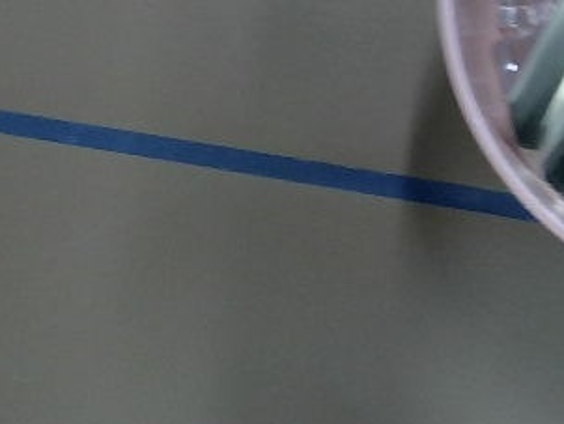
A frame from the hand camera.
**Question:** What's the depth of pixel 535,154 in this frame, in cm? Return JSON.
**Answer:** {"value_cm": 28.2}

**Question:** What is the depth value of pixel 223,419, in cm? Return JSON.
**Answer:** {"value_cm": 36.8}

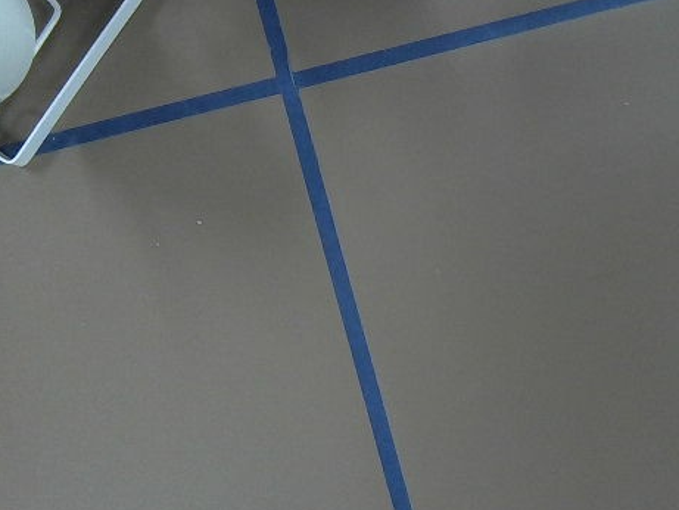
**Question:** What's the depth of pixel 451,108 in this frame, in cm? Return JSON.
**Answer:** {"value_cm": 38.4}

**Question:** What is the depth value of pixel 379,414, in cm? Return JSON.
**Answer:** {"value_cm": 38.6}

